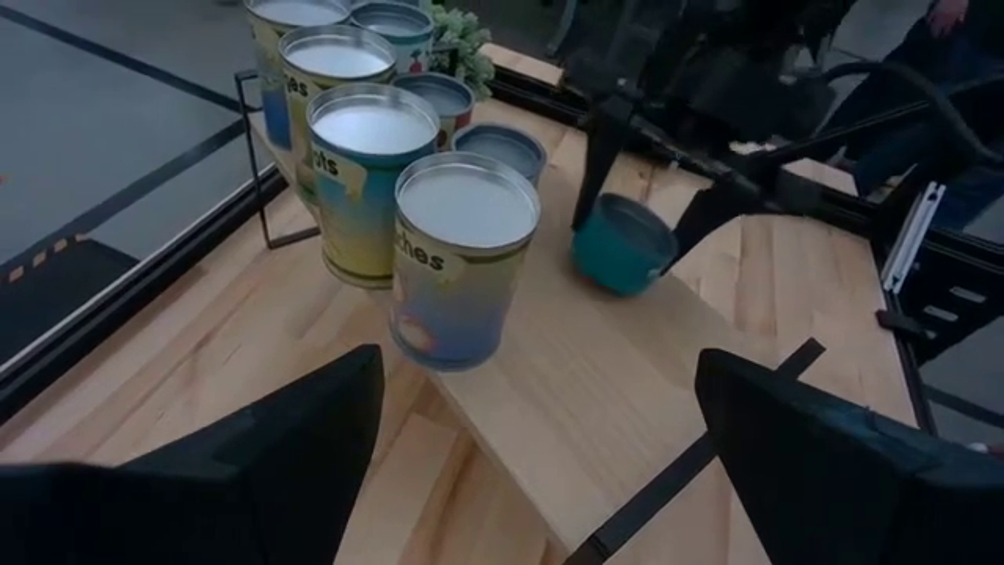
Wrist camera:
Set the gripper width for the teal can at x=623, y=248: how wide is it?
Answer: 5.9 cm.
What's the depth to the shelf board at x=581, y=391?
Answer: 29.6 cm.
